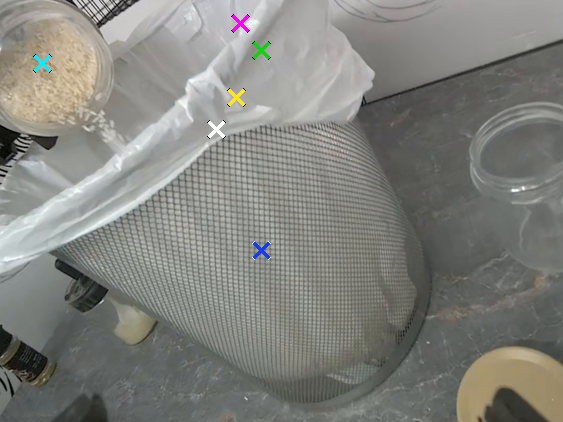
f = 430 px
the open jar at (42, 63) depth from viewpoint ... 27.7 centimeters
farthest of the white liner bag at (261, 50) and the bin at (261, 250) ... the bin
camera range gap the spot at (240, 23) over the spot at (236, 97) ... 16.0 centimeters
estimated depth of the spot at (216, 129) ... 21.4 centimeters
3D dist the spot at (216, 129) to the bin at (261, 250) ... 8.9 centimeters
